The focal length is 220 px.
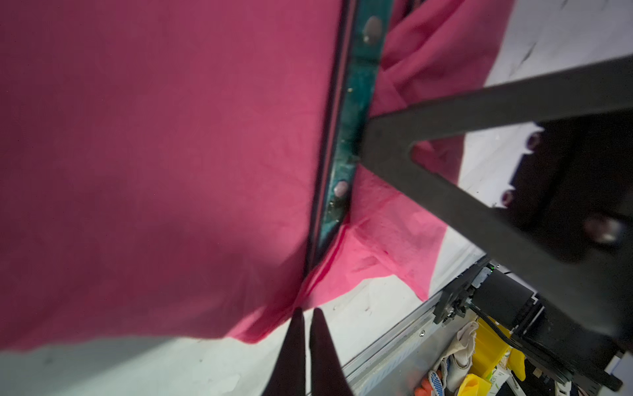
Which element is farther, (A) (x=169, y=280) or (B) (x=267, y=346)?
(B) (x=267, y=346)

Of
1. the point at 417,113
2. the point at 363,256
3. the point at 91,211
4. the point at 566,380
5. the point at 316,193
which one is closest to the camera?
the point at 91,211

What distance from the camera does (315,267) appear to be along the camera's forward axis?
0.101m

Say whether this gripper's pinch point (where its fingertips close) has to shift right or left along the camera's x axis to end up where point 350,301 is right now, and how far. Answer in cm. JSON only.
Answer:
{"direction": "right", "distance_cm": 2.8}

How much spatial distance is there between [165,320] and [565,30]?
0.291 meters

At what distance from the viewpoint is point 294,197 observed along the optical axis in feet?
0.273

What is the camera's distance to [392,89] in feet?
0.246

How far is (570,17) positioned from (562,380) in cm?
32.7

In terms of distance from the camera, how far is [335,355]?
0.069 meters

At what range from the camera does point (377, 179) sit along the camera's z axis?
8.8 cm

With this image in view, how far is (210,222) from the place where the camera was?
0.217 feet

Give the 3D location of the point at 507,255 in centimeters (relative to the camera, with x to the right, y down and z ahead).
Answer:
(5.7, 1.6, 6.4)

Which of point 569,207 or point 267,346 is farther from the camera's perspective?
point 267,346

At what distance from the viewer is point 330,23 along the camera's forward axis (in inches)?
2.42

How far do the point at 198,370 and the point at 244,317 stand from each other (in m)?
0.033

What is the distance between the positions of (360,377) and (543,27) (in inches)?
12.58

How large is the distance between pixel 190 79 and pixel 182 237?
3.8 cm

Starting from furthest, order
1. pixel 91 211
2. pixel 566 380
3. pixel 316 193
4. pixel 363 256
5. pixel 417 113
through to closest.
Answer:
pixel 566 380
pixel 363 256
pixel 316 193
pixel 417 113
pixel 91 211

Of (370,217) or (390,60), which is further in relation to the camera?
(370,217)

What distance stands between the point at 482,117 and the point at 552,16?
6.31 inches

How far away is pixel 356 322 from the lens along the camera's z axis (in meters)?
0.175

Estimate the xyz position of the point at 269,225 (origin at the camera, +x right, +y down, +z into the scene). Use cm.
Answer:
(-1.5, 1.0, 8.2)

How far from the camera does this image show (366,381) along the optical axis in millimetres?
262

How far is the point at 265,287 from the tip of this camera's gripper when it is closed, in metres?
0.023

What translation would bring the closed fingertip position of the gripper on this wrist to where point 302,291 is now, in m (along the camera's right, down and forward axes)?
(-0.003, -0.009, 0.009)

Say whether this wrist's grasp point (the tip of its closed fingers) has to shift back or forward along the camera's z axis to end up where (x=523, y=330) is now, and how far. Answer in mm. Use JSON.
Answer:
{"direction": "forward", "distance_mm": 198}

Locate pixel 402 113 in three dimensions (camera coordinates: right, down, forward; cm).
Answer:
(2.8, -2.3, 6.8)
